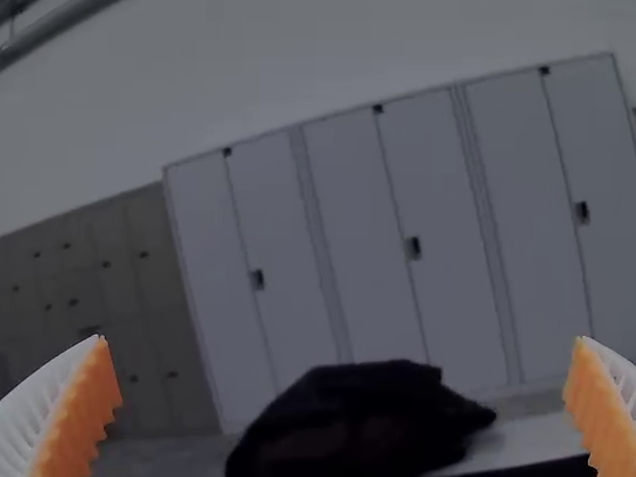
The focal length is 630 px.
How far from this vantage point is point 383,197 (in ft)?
12.199

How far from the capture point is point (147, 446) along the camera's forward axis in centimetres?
420.3

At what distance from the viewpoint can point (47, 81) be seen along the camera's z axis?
4.884 meters

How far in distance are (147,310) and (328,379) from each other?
3.409m

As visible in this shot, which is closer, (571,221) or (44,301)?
(571,221)

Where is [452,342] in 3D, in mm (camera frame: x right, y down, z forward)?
(805, 622, 3676)

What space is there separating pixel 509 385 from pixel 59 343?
11.088 ft

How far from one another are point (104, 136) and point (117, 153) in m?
0.217

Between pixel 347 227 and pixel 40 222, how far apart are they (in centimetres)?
255.3

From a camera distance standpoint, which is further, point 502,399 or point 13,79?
point 13,79

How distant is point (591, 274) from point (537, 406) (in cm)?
83.5

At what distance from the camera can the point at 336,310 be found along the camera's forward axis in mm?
3891

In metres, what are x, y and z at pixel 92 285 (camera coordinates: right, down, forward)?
(-1.692, 0.340, 4.402)

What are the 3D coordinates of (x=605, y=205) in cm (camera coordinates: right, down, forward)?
(165.7, -19.9, 329.5)

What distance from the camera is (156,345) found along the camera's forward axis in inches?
167.61

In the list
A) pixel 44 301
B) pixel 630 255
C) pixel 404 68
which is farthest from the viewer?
pixel 44 301

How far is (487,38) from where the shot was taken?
3698 millimetres

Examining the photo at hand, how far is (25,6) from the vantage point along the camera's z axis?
195.22 inches

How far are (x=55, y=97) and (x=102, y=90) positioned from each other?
571mm

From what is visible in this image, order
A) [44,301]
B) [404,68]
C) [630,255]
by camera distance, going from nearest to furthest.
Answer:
[630,255] < [404,68] < [44,301]

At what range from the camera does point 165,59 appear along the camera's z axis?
4.472 m

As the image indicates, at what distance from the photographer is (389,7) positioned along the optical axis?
12.736 feet

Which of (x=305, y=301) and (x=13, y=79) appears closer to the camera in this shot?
(x=305, y=301)
